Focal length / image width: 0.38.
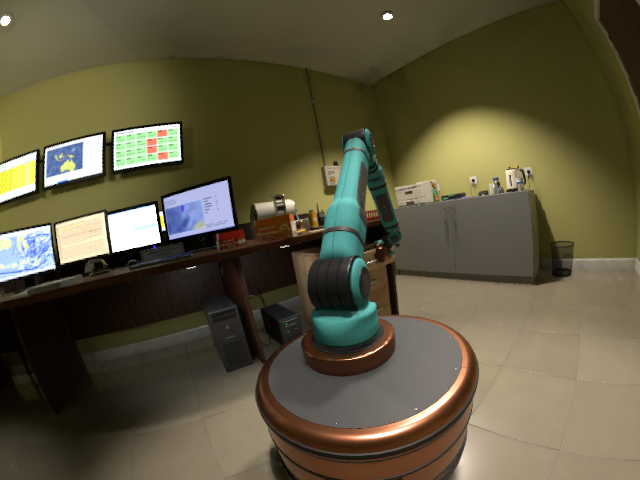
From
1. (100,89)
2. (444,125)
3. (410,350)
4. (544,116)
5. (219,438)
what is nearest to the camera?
(410,350)

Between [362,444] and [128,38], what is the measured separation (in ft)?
9.255

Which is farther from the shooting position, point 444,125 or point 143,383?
point 444,125

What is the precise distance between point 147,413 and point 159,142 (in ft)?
6.174

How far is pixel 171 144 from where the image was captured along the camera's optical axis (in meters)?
1.630

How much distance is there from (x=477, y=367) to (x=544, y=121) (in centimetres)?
249.6

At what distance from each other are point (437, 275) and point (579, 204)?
171.6 cm

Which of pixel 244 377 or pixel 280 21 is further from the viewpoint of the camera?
pixel 280 21

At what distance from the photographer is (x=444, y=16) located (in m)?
1.527

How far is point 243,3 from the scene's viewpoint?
1270mm

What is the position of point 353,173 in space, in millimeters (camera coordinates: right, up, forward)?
(107, 212, 761)

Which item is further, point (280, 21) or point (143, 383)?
point (280, 21)

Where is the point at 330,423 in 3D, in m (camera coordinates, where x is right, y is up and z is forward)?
(0.019, -0.340, 0.368)

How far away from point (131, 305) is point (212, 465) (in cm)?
145.6

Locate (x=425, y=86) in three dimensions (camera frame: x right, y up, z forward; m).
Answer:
(1.311, 1.907, 2.451)

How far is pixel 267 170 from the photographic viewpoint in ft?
7.413

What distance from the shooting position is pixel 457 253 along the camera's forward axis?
2.128 meters

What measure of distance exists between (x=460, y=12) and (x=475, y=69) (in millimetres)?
677

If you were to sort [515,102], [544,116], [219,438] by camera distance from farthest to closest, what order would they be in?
[515,102] → [544,116] → [219,438]

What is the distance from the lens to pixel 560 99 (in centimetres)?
122.7

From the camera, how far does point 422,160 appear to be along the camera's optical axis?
2800 millimetres

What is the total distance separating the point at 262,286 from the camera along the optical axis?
2.136m

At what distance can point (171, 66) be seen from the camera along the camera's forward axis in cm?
167.1
